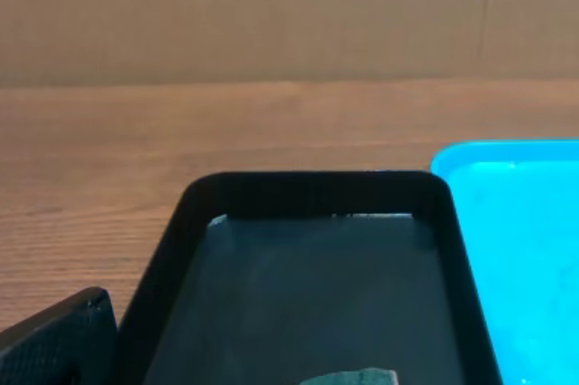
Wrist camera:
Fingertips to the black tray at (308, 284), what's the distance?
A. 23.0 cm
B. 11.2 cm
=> A
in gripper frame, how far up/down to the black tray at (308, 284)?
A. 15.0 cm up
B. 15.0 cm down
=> B
